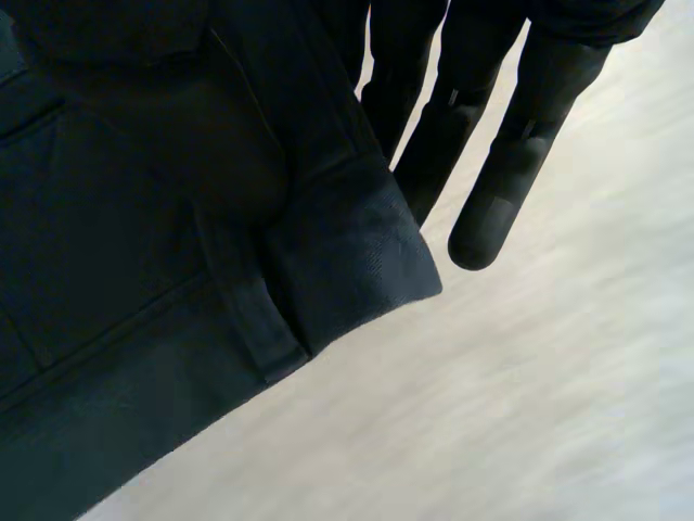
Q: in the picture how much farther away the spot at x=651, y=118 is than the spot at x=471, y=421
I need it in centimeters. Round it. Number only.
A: 10
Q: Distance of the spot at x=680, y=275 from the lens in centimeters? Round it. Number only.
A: 64
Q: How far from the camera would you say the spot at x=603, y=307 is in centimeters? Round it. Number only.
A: 61
